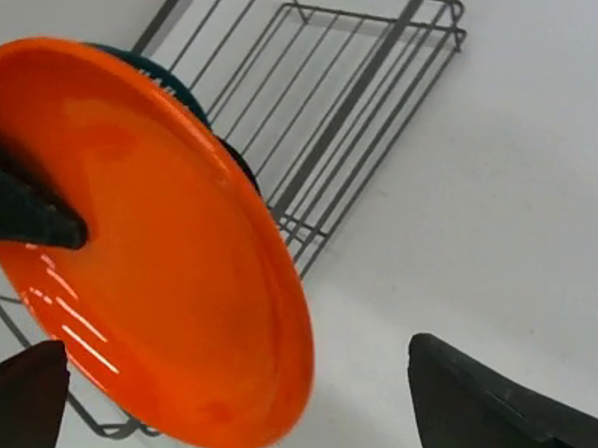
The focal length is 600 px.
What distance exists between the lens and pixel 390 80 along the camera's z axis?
0.517 metres

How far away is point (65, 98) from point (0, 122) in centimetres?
3.3

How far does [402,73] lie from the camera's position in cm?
49.4

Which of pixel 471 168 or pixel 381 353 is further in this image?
pixel 471 168

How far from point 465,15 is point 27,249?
1.351ft

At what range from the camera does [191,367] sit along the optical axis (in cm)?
21.7

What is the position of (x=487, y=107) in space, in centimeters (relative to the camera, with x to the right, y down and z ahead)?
(13.8, -8.5, 45.8)

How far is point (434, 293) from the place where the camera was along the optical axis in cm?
40.9

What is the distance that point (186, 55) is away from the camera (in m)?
0.691

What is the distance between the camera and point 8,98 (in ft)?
0.607

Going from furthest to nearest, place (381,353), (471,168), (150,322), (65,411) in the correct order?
(65,411)
(471,168)
(381,353)
(150,322)

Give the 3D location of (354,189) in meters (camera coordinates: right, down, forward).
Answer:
(0.043, -0.027, 0.484)

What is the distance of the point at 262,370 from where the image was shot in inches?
7.60

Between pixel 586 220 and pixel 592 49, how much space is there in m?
0.135

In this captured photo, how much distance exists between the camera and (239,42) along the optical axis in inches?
25.53

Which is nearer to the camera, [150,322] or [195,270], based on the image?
[195,270]

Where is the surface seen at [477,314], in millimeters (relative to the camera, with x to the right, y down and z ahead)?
(115, 59, 388)

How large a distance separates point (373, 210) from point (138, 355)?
10.66 inches

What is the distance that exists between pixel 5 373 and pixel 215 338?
9.7 centimetres

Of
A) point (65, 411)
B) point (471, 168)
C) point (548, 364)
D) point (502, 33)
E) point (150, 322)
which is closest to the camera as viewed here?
point (150, 322)

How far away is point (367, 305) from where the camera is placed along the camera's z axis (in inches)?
16.90

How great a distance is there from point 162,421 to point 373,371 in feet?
0.672

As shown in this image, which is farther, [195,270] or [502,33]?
[502,33]
